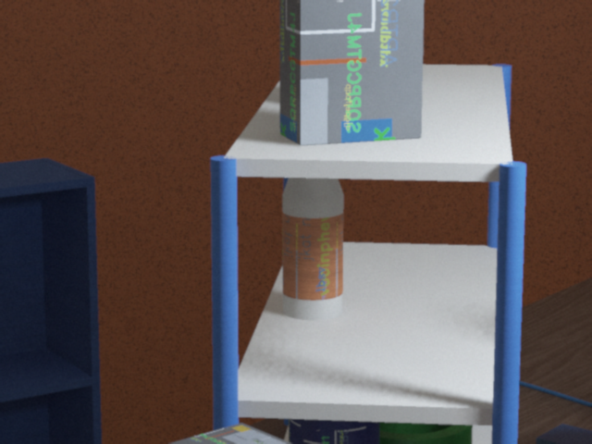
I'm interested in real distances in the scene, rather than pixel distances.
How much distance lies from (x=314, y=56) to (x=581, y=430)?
51.1 centimetres

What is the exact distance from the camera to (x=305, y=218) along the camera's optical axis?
1.24 m

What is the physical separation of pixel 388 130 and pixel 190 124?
2703 mm

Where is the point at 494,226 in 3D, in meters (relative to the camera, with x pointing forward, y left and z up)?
(1.460, -0.167, -0.004)

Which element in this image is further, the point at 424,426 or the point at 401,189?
the point at 401,189

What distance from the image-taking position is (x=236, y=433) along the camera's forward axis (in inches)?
40.36

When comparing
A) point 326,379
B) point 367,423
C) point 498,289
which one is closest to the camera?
point 498,289

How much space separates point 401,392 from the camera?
1.10 meters

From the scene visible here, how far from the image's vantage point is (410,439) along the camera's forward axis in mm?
1318

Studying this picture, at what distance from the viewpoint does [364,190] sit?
3732 millimetres

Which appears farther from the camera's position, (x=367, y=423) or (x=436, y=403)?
(x=367, y=423)

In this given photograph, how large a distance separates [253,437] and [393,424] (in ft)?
1.32

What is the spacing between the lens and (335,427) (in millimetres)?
1227

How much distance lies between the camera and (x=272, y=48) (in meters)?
3.71

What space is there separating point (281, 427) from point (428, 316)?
294 millimetres

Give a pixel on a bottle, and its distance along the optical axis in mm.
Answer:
(313, 249), 1244 mm

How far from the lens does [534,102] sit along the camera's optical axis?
3.61m

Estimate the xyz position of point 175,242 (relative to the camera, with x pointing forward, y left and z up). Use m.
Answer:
(3.859, 0.268, -0.046)
